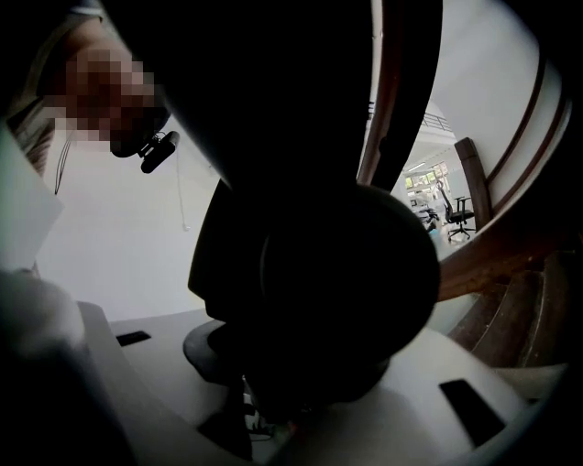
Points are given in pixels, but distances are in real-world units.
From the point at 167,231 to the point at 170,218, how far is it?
0.548ft

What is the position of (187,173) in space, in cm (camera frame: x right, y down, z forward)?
(-150.4, -86.5, 163.7)

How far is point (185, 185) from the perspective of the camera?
1.559m

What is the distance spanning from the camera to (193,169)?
1.818 m

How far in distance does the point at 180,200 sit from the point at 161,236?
59.3 centimetres

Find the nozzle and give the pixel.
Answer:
(337, 273)

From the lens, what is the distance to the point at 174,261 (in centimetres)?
110.3

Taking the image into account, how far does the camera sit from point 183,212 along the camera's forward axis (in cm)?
143.2

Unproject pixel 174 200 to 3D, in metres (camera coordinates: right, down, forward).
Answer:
(-1.341, -0.369, 1.292)

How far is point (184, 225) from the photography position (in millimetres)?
1405

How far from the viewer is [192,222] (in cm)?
158.3

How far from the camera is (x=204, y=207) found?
199.8 cm

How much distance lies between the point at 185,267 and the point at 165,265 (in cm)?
27.6

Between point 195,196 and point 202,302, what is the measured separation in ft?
4.836

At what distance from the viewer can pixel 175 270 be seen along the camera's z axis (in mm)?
1079
